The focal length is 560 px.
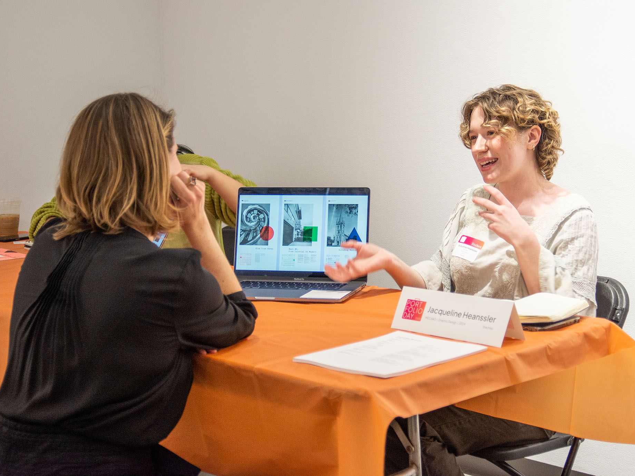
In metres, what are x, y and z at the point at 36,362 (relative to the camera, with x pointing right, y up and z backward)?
(-0.47, -0.21, -0.94)

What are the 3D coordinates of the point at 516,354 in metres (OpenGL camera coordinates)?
(0.37, -0.22, -1.05)

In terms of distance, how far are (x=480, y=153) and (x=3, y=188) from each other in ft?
8.31

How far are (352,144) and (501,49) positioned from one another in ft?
2.66

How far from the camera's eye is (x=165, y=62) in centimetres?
361

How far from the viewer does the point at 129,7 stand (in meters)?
3.43

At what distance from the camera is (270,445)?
3.18ft

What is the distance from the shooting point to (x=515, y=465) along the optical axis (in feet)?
7.66

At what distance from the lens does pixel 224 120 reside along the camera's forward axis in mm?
3292

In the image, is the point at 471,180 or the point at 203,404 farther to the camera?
the point at 471,180

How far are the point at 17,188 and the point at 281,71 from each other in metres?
1.57

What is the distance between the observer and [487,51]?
2275 mm

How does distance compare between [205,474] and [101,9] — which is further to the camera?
[101,9]

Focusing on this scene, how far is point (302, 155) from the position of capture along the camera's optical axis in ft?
9.69

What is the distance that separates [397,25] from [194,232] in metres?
1.73

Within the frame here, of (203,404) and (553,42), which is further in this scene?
(553,42)

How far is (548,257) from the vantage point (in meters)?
1.44

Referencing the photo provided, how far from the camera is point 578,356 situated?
1.18 metres

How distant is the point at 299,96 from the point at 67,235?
6.84 ft

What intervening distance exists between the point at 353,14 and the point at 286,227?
1364 mm

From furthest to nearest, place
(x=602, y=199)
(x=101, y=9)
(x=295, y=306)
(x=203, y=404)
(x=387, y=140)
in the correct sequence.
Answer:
(x=101, y=9) → (x=387, y=140) → (x=602, y=199) → (x=295, y=306) → (x=203, y=404)

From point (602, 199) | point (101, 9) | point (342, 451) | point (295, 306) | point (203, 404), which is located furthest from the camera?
point (101, 9)

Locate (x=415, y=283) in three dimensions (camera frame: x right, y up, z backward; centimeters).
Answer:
(29, -13, -169)
